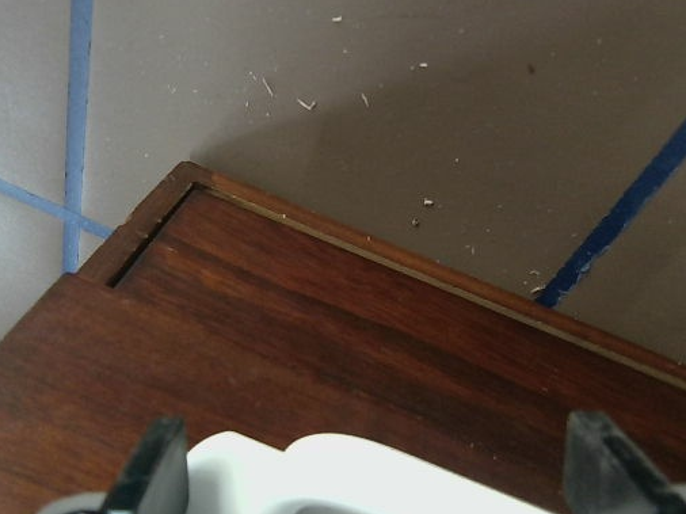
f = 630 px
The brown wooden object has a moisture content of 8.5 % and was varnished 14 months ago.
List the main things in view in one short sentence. A dark brown wooden object, a tiled surface with blue lines, small pale scraps, a white object and two dark gripper fingers are in view.
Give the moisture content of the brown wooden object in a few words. 8.5 %
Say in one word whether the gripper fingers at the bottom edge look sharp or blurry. Blurry
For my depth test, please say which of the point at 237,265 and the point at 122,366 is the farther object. the point at 237,265
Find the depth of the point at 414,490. 14.5 cm
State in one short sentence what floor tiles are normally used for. They are normally used to cover a floor with a hard, durable surface.
